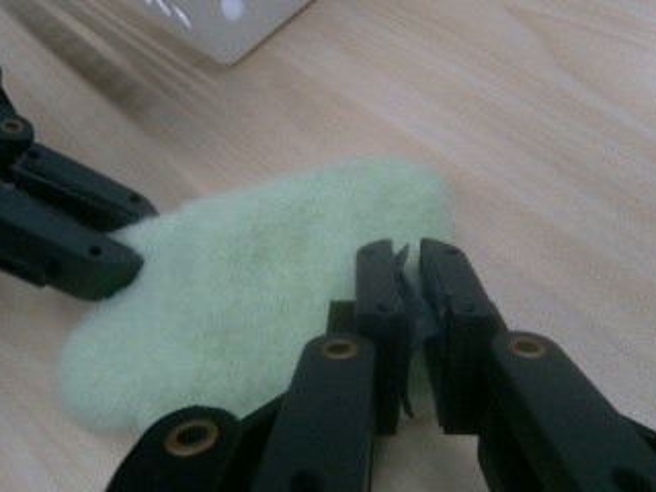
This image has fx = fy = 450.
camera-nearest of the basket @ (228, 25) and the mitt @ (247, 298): The mitt
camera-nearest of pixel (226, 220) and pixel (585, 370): Pixel (585, 370)
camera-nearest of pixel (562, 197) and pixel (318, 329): Pixel (318, 329)
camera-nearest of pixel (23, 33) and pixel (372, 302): Pixel (372, 302)
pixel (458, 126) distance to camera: 15cm
